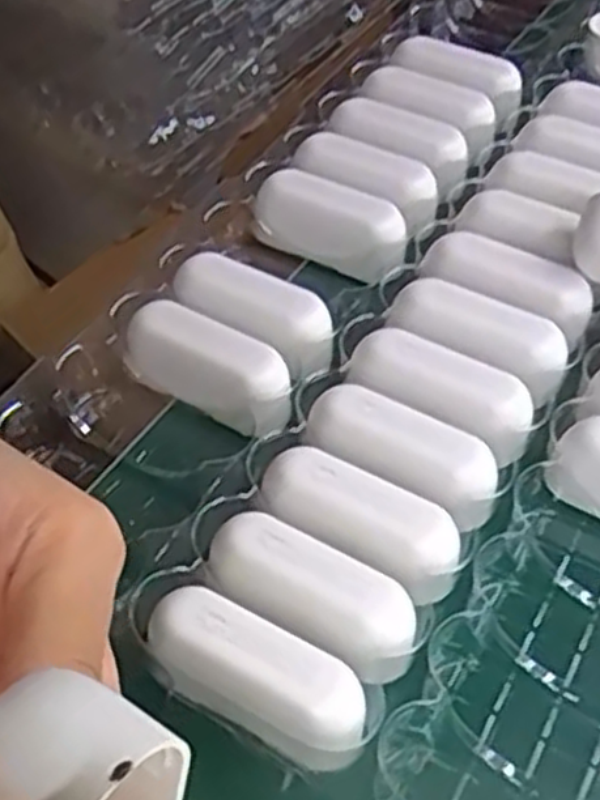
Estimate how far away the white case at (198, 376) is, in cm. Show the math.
Endpoints: (128, 325), (291, 408)
Real size ~ 6.4 cm
Size in pixels = sqrt((291 - 128)**2 + (408 - 325)**2) = 183 px
Focal length ~ 940 px
Depth = focal length * real size / size in pixels = 940 * 6.4 / 183 = 32.9 cm
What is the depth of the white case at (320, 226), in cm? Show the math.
Endpoints: (255, 199), (405, 253)
Real size ~ 6.4 cm
Size in pixels = sqrt((405 - 255)**2 + (253 - 199)**2) = 159 px
Depth = focal length * real size / size in pixels = 940 * 6.4 / 159 = 37.8 cm
